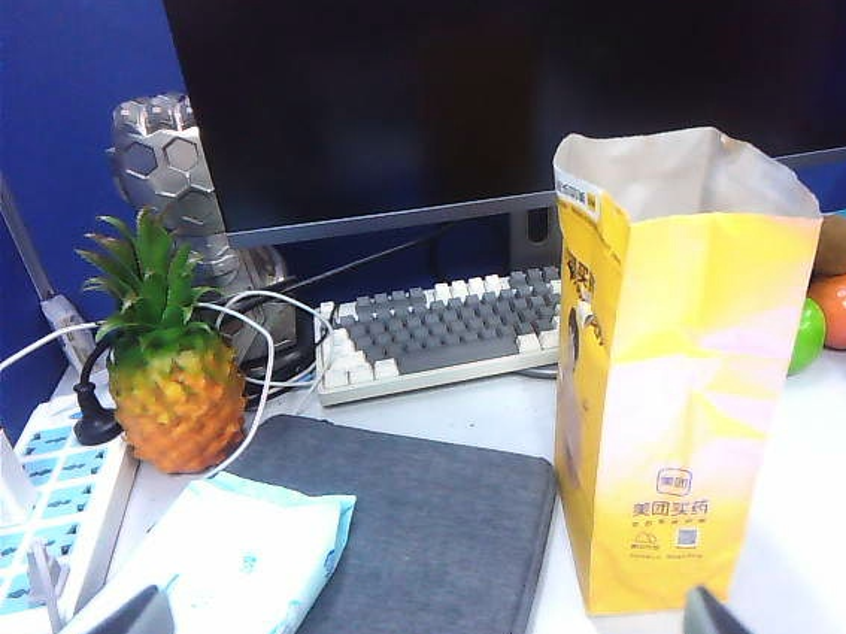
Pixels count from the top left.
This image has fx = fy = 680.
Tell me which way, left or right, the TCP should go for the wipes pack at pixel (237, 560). Left, I think.
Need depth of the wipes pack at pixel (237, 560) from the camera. The camera is 17.0 inches from the wipes pack at pixel (237, 560).
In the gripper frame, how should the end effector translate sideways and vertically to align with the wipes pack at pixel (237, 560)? To line the gripper up with the wipes pack at pixel (237, 560) in its own frame, it should move 6.0 inches to the left and 10.3 inches down.
